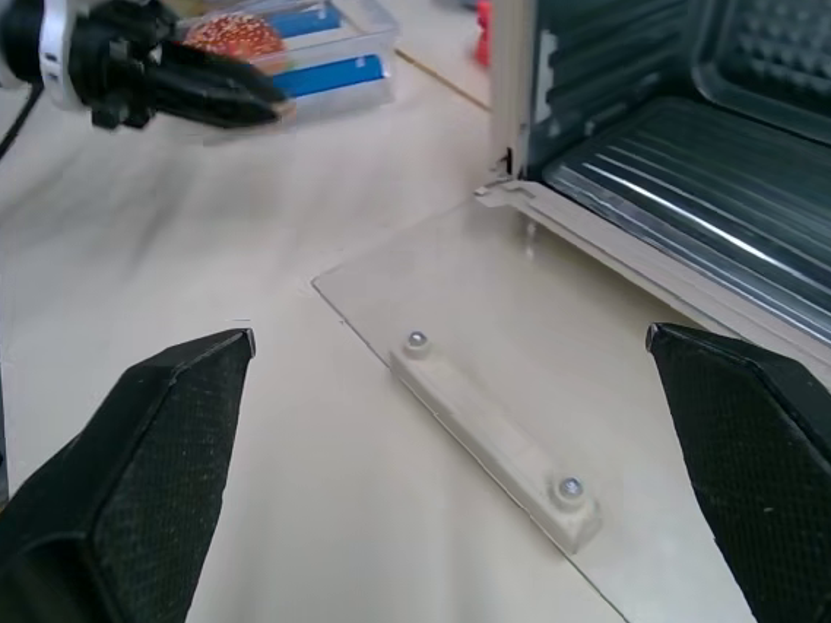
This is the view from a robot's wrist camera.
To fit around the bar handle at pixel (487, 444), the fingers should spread 2.3 cm.
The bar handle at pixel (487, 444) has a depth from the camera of 24.9 cm.
